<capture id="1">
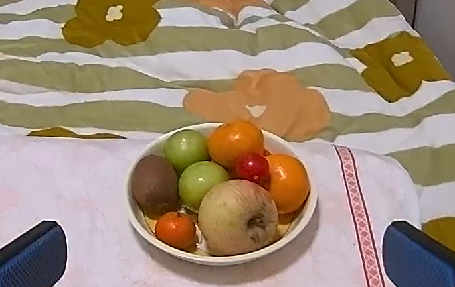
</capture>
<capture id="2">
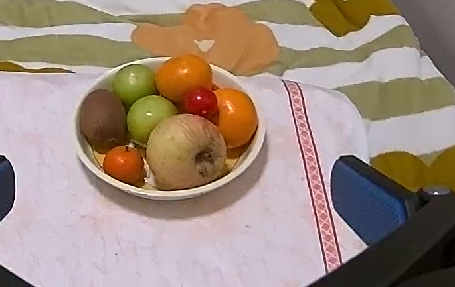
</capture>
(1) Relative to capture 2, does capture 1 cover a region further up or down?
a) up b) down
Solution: a
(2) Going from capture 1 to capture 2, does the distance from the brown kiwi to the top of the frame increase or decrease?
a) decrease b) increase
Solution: a
